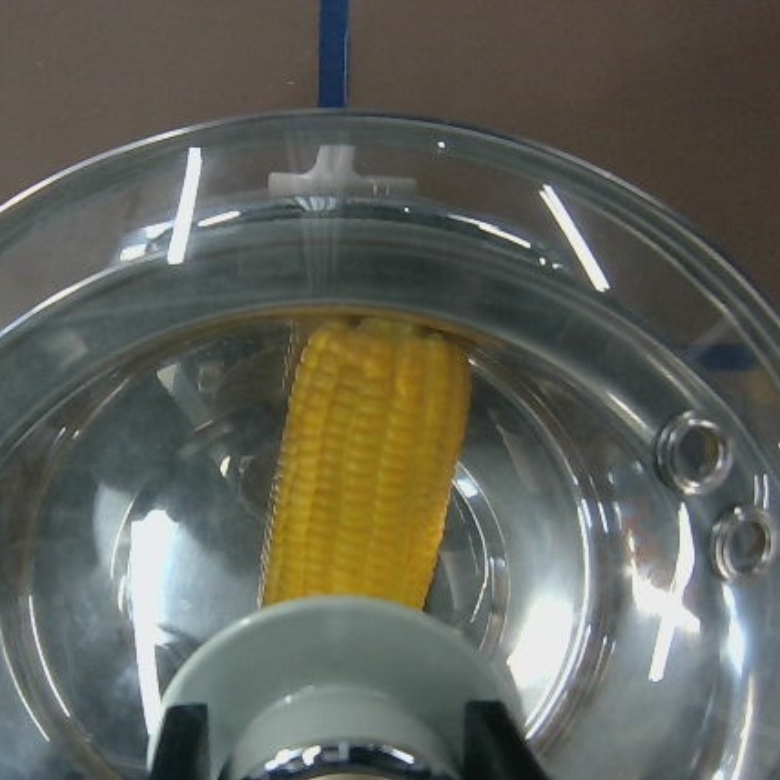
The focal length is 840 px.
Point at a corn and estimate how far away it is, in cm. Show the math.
Position in the image: (374, 429)
Opposite edges: (281, 453), (451, 486)
Apparent size = √((451 − 281)² + (486 − 453)²) = 173 px
Actual size ≈ 4.8 cm
Depth = focal length × actual size / apparent size = 840 × 4.8 / 173 = 23.3 cm
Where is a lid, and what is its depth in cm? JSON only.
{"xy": [22, 518], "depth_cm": 23.8}
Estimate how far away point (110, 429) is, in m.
0.250
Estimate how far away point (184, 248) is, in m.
0.194
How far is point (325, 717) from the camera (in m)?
0.144
